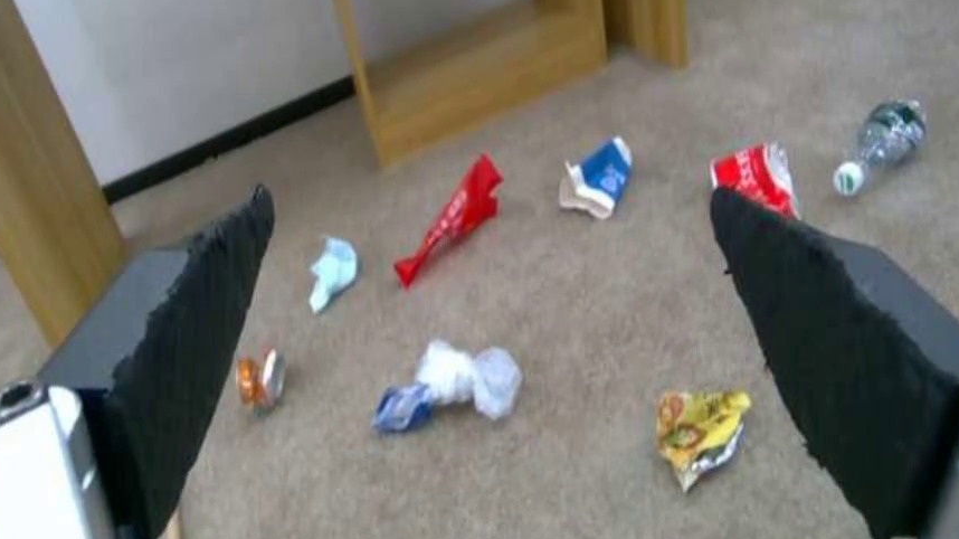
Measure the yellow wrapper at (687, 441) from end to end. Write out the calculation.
True size: about 7.7 cm
Edges: (656, 441), (738, 441)
Apparent size = 738 - 656 = 82 px
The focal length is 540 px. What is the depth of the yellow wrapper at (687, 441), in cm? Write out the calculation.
Depth = focal length * true size / apparent size = 540 * 7.7 / 82 = 50.7 cm
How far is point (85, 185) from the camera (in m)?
1.216
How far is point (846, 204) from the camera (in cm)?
73.4
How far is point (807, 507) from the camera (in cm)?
47.7
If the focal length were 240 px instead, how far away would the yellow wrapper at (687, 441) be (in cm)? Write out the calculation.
Depth = focal length * true size / apparent size = 240 * 7.7 / 82 = 22.5 cm
